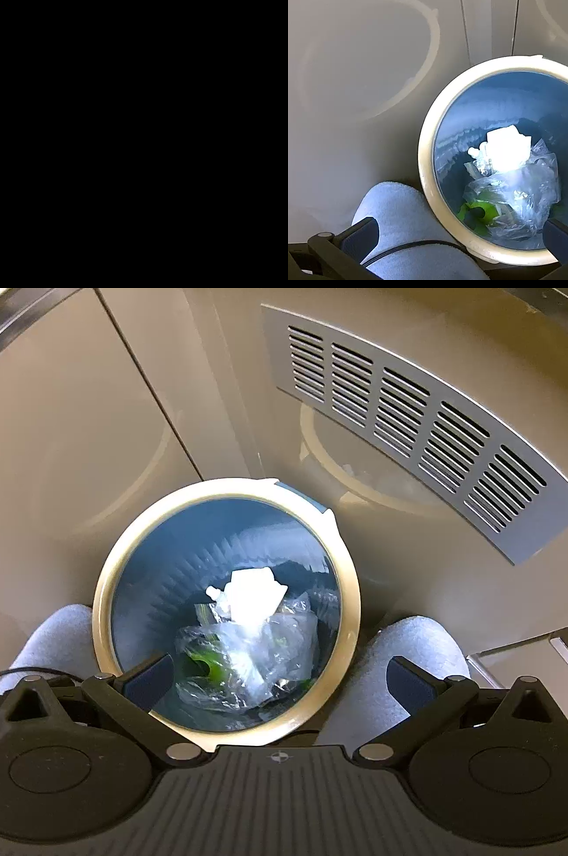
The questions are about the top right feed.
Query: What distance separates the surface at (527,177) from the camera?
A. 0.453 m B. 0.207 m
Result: A.
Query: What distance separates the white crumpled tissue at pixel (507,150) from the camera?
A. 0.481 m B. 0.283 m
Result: A.
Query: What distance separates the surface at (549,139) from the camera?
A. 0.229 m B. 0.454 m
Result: B.
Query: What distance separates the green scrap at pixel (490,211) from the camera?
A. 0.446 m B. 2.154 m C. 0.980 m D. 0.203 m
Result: A.
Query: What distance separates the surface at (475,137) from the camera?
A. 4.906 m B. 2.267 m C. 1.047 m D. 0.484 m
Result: D.
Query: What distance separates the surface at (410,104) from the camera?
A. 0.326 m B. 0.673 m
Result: A.
